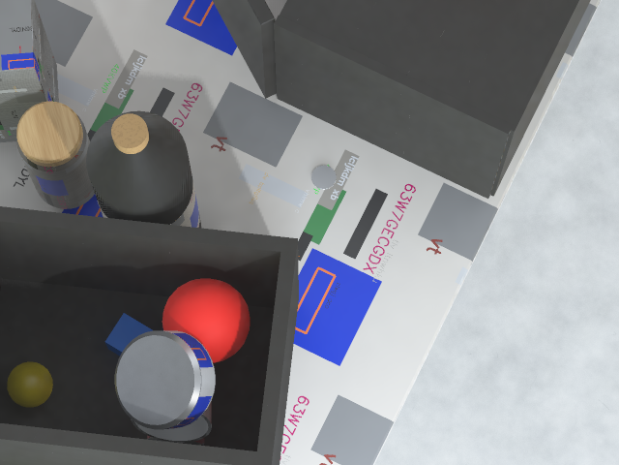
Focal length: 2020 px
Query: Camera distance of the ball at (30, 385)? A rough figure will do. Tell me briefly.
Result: The depth is 1.9m.
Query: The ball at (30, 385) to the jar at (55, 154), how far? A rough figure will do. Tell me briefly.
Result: About 0.2m, straight-line.
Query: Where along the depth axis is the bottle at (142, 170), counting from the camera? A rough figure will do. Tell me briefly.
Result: Around 1.7m.
